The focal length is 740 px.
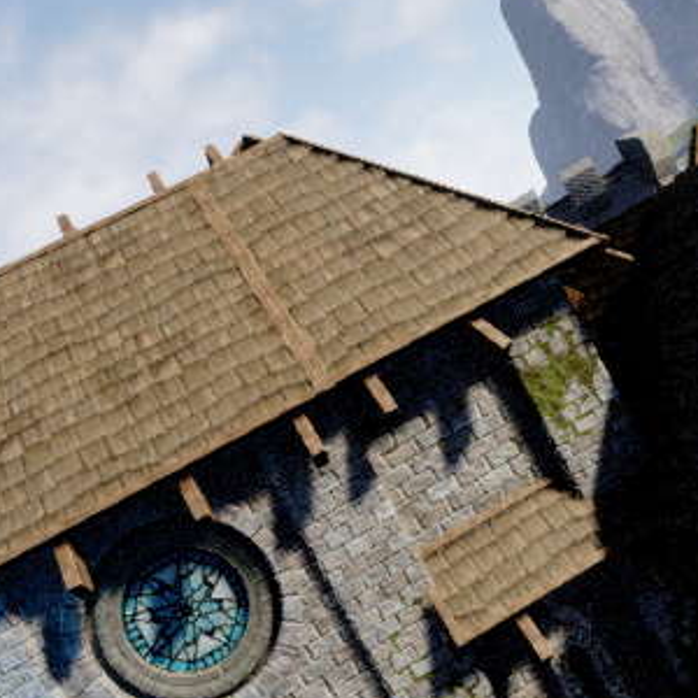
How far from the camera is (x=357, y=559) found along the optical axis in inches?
307

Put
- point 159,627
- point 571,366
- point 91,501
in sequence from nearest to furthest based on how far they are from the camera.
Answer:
1. point 91,501
2. point 159,627
3. point 571,366

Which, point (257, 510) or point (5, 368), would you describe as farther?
point (5, 368)

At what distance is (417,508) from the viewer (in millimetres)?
8146

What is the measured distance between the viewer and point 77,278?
29.9 ft

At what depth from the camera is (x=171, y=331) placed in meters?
8.38

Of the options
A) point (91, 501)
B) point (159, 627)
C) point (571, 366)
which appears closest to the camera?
point (91, 501)

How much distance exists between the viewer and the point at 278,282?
857 cm

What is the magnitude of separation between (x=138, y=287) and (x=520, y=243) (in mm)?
4411

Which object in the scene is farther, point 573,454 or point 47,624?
point 573,454

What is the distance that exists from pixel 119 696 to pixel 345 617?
8.01 ft

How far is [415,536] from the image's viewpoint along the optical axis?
810 cm

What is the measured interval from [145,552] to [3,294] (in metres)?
3.70

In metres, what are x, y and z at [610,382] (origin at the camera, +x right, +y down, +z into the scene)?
(2.98, 0.41, 8.41)

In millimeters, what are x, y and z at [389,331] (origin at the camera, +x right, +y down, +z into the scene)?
(437, -158, 7966)

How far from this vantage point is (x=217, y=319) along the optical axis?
8394mm

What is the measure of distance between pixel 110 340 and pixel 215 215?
2063mm

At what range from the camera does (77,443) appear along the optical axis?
7697 millimetres

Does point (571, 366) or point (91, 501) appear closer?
point (91, 501)

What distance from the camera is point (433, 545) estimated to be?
26.5 feet

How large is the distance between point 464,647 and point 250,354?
393 centimetres

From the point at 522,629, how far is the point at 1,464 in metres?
5.71

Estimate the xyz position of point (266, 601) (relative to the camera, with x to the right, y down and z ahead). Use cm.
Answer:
(-89, 273, 779)
